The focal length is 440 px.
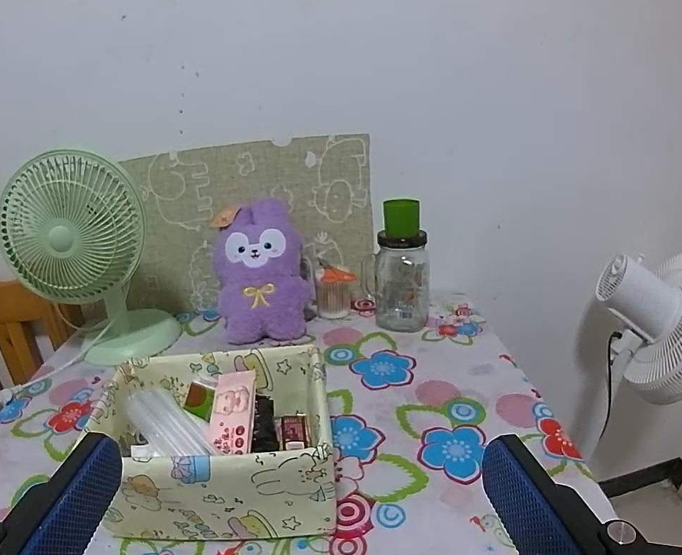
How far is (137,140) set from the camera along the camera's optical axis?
2.149 ft

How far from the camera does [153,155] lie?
666mm

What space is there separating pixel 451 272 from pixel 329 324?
25.0 centimetres

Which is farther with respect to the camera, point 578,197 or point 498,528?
point 578,197

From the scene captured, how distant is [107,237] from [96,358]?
211 mm

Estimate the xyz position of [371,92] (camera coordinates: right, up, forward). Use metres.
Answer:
(0.054, 0.298, 0.662)

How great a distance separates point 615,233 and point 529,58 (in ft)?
1.254

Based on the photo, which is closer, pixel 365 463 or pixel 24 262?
pixel 365 463

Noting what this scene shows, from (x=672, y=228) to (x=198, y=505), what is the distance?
1019 mm

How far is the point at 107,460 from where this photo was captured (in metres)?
0.089

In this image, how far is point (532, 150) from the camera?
70.5 centimetres

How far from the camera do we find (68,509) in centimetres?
6.8

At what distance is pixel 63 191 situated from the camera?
18.19 inches

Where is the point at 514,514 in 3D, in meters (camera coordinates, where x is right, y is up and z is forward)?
(0.044, -0.056, 0.089)

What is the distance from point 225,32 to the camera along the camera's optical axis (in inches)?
24.04

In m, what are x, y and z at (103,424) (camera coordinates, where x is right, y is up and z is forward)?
(-0.198, -0.121, 0.311)

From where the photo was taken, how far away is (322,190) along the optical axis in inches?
27.90

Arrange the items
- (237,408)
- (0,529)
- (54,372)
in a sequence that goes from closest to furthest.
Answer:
(0,529) < (237,408) < (54,372)

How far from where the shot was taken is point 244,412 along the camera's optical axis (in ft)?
1.150

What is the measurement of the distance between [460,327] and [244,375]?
0.377 metres

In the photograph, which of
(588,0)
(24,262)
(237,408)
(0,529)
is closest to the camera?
(0,529)

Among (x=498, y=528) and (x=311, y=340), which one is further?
(x=311, y=340)

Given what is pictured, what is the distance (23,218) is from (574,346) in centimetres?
101.4
